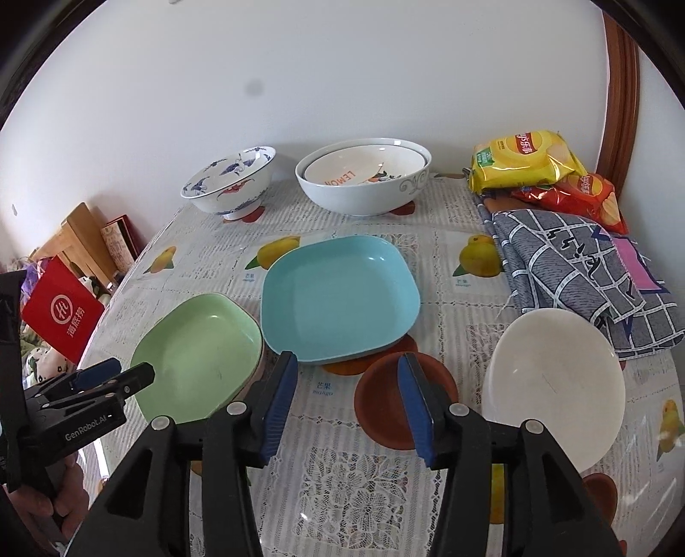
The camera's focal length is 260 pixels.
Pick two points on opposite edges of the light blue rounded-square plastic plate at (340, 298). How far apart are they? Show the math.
True span ≈ 14.4 cm
Edge pixels: (261, 318), (414, 281)
Span in pixels = √((414 - 261)² + (318 - 281)²) = 157 px
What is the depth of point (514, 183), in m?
0.298
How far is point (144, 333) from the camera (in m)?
0.277
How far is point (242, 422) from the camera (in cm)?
6.8
